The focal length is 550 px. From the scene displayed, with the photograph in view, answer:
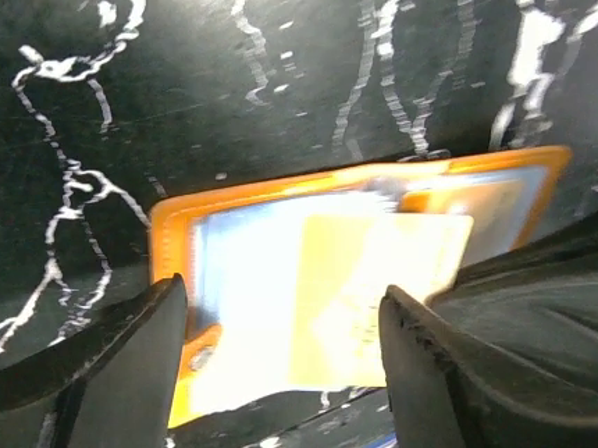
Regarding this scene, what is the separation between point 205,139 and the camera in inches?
5.59

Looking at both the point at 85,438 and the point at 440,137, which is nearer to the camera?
the point at 85,438

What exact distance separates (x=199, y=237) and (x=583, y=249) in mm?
123

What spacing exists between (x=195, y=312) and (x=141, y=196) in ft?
0.148

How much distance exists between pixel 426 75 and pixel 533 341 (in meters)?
0.096

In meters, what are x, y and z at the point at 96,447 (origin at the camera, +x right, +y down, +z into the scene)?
(-0.030, 0.034, 0.081)

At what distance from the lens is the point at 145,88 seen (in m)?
0.125

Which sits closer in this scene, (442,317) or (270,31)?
(270,31)

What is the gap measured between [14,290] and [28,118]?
51 millimetres

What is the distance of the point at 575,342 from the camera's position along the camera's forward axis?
0.181 meters

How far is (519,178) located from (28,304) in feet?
0.575

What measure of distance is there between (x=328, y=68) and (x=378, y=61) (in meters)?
0.017

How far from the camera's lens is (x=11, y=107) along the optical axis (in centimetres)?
11.3

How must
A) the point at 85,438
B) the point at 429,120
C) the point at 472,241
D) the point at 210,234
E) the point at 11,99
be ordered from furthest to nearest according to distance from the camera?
the point at 472,241 > the point at 429,120 > the point at 210,234 > the point at 11,99 > the point at 85,438

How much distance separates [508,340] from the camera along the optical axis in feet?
0.615

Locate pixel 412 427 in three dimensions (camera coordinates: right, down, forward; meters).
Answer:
(0.022, 0.040, 0.107)

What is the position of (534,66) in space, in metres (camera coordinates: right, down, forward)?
(0.082, -0.055, 0.189)

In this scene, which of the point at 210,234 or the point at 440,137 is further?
the point at 440,137

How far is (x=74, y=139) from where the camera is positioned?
12.4 centimetres

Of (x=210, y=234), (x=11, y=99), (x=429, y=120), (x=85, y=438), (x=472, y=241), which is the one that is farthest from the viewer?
(x=472, y=241)

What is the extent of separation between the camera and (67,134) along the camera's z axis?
12.3 centimetres

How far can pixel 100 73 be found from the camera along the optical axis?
4.64 inches

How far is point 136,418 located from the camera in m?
0.101
